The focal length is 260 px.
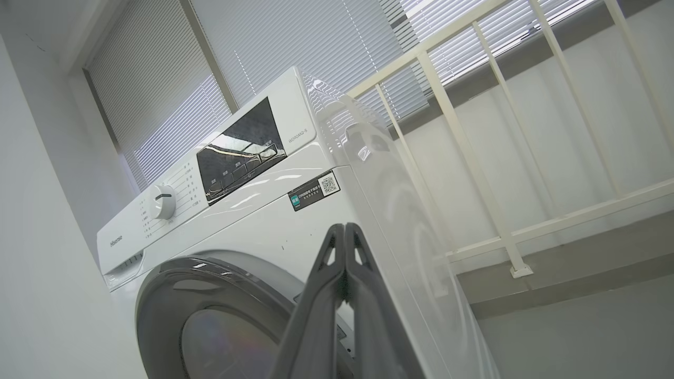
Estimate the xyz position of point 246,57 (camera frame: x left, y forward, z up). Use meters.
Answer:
(0.443, 1.275, 0.770)

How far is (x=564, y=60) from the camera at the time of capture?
0.821 meters

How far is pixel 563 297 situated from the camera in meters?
0.869

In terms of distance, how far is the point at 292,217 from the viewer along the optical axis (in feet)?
0.988

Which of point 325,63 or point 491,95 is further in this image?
point 325,63

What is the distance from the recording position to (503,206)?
103.4 cm

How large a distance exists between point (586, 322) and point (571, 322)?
0.040 metres

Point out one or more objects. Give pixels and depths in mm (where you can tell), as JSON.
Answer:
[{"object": "blinded window", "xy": [158, 78]}, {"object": "white railing", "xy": [465, 146]}, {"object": "dial", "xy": [164, 201], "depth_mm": 388}, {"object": "washing machine", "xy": [253, 221], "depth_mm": 330}]

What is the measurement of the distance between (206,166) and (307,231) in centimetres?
18.6

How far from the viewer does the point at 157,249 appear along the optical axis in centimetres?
43.5

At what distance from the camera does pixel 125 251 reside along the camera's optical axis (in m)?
0.482

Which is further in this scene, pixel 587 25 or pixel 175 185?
pixel 587 25

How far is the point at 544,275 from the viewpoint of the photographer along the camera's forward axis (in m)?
0.932

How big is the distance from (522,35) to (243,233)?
1132mm

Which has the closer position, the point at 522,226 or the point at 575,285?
the point at 575,285

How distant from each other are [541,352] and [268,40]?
64.26 inches

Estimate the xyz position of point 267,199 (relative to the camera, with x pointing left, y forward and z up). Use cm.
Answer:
(8.3, 31.5, 1.5)

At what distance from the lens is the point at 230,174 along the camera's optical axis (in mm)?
341
